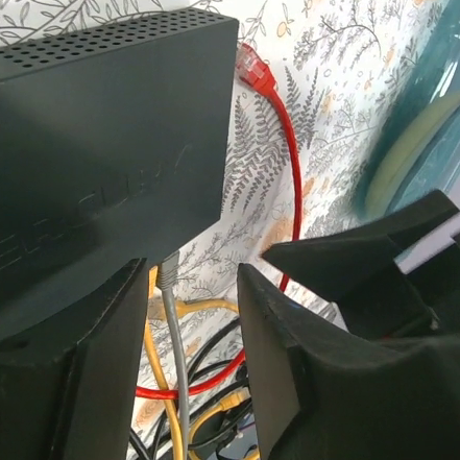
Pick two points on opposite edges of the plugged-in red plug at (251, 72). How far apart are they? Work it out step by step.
True size: about 1.4 cm
Endpoints: (242, 81), (263, 62)
Apparent size = sqrt((263 - 242)^2 + (81 - 62)^2) = 28 px
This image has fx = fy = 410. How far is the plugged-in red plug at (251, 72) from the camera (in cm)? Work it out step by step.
Depth = focal length * true size / apparent size = 410 * 1.4 / 28 = 20.5 cm
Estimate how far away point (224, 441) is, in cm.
50.8
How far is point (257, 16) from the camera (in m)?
0.202
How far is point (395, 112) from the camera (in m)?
0.471
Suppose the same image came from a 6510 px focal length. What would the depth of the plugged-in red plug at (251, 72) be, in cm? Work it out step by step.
Depth = focal length * true size / apparent size = 6510 * 1.4 / 28 = 325.5 cm
